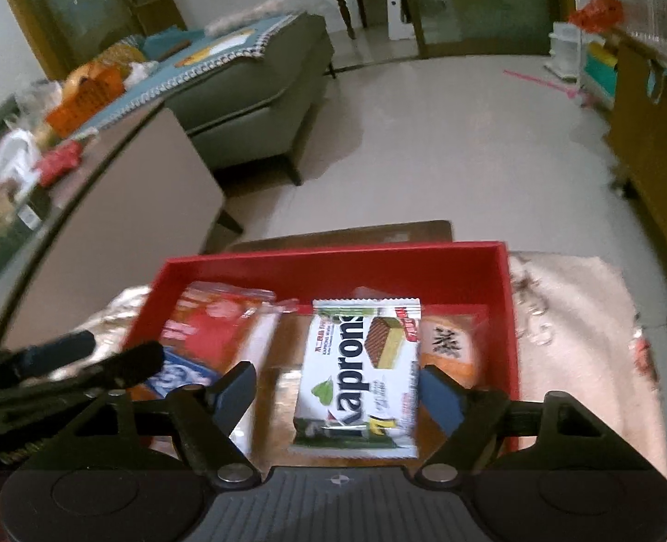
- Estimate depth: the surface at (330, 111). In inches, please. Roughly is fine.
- Maybe 47 in.
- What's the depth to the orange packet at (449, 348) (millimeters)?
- Roughly 182 mm.
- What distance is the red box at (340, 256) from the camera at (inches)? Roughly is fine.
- Estimated at 9 in.
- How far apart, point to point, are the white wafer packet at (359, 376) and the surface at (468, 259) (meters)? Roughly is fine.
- I'd say 0.12 m.
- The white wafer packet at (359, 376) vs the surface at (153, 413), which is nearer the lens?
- The surface at (153, 413) is closer to the camera.
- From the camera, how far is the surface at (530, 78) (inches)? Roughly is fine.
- Close to 41 in.
